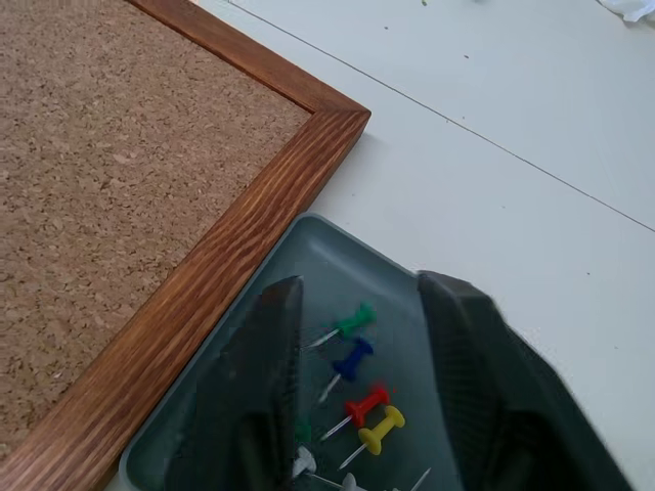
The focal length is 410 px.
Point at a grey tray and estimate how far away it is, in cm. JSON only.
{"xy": [344, 273], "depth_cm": 14.5}
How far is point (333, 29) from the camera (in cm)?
22.6
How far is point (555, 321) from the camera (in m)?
0.170
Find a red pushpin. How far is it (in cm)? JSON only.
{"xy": [355, 409], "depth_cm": 12.3}
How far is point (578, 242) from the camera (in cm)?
20.0
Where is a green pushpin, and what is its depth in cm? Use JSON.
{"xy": [364, 316], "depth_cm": 14.0}
